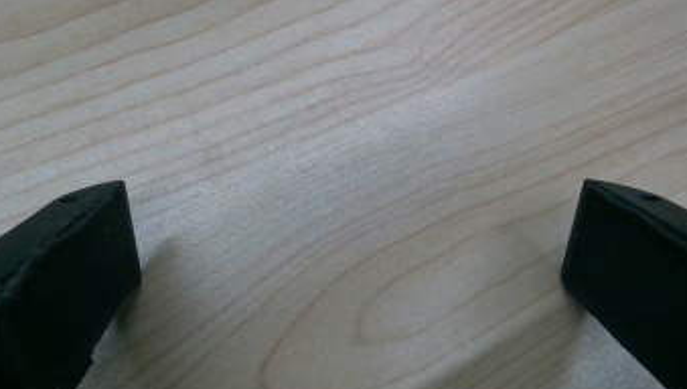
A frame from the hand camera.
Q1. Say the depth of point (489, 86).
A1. 12.5 cm.

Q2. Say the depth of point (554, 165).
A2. 11.7 cm.

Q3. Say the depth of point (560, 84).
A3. 12.7 cm.

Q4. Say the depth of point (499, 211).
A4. 11.0 cm.

